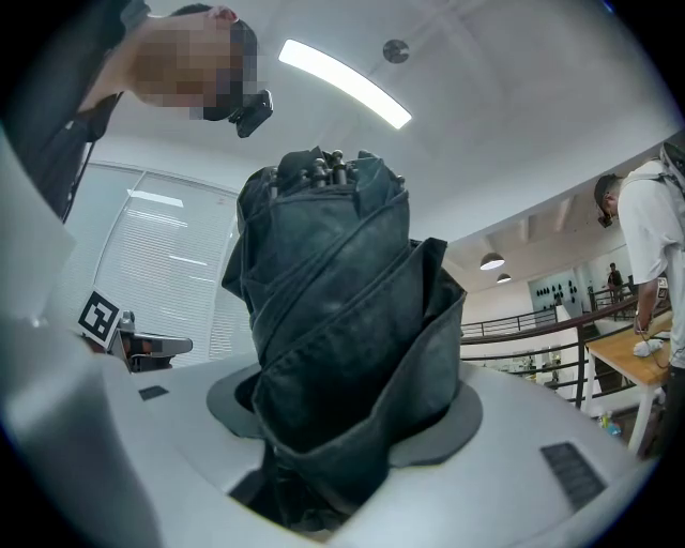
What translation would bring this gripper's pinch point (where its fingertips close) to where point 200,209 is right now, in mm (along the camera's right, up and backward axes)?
(-1214, 567, -943)

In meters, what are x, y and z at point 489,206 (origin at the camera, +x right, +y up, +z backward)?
(1.591, 0.708, -1.367)

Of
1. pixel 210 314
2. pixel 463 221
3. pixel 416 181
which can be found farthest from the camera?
pixel 416 181

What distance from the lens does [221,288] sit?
1029 mm

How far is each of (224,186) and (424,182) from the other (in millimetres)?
2537

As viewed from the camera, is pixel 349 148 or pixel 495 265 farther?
pixel 495 265

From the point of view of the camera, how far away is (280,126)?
1.467 m

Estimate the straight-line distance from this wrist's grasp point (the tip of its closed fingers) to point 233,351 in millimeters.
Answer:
1286

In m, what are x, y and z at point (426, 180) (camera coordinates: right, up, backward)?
(1.209, 1.341, -2.091)

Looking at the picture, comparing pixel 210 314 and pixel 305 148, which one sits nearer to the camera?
pixel 210 314

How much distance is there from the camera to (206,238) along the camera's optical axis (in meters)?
1.041

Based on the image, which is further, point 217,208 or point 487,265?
point 487,265

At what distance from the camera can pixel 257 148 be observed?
1.474m

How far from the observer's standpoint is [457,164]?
1.688m

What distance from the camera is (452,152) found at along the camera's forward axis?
5.688 ft

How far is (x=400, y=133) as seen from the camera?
1.657 meters

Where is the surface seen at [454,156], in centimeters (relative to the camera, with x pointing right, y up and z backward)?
(150.3, 156.6, -171.3)

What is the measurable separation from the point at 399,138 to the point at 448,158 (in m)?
0.764

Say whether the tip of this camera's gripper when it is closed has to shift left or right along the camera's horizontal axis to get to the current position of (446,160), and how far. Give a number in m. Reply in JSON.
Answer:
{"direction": "right", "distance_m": 1.441}

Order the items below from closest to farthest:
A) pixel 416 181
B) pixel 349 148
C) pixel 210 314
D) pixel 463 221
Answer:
pixel 210 314 < pixel 463 221 < pixel 349 148 < pixel 416 181

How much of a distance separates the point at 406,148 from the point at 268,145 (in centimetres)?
180.3

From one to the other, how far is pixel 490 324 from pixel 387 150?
5.494 m

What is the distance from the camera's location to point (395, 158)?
6.585 ft

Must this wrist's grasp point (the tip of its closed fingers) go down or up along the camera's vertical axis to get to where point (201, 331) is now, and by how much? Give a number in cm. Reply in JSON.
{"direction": "down", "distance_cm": 37.5}

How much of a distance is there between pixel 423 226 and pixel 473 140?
1.428m

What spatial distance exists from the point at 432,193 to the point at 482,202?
72.0cm

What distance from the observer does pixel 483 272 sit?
3.998 metres
